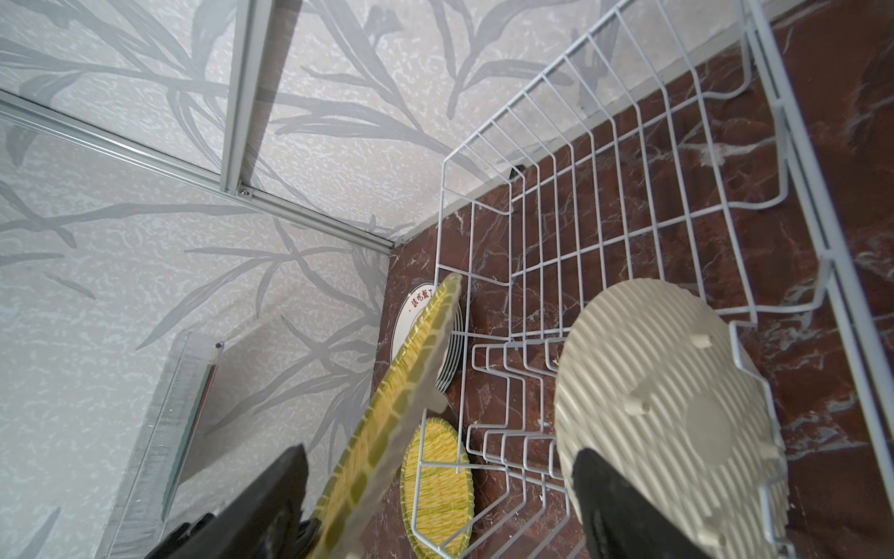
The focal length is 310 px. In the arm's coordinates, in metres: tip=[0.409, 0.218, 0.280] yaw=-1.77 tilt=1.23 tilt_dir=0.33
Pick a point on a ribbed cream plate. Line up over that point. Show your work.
Ribbed cream plate: pixel (656, 400)
Going straight down, the gripper lands at: (655, 461)
Offset right in the picture ≈ 0.006 m
Offset up in the picture ≈ 0.029 m
Picture right, in the arm's axes = (cos(yaw), sin(yaw)) = (cos(-1.77), sin(-1.77)) = (-0.198, -0.980)
Picture up, in the arm's axes = (-sin(yaw), cos(yaw)) = (0.980, -0.198)
Move = offset right × picture right + offset up × picture up = 0.006 × (-0.198, -0.980) + 0.029 × (0.980, -0.198) = (0.027, -0.012) m
Target = tip + move = (0.409, 0.218) + (0.027, -0.012) = (0.436, 0.206) m
Distance to move = √(0.027² + (-0.012)²) = 0.030 m
Lined up already (within 0.02 m)? 0.030 ≥ 0.02, so no
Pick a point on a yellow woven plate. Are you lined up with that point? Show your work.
Yellow woven plate: pixel (445, 513)
Going straight down, the gripper lands at: (655, 461)
Offset right in the picture ≈ -0.343 m
Offset up in the picture ≈ -0.063 m
Picture right, in the arm's axes = (cos(yaw), sin(yaw)) = (cos(-1.77), sin(-1.77)) = (-0.198, -0.980)
Picture up, in the arm's axes = (-sin(yaw), cos(yaw)) = (0.980, -0.198)
Move = offset right × picture right + offset up × picture up = -0.343 × (-0.198, -0.980) + (-0.063) × (0.980, -0.198) = (0.006, 0.349) m
Target = tip + move = (0.409, 0.218) + (0.006, 0.349) = (0.415, 0.567) m
Distance to move = √(0.006² + 0.349²) = 0.349 m
Lined up (within 0.02 m)? 0.349 ≥ 0.02, so no
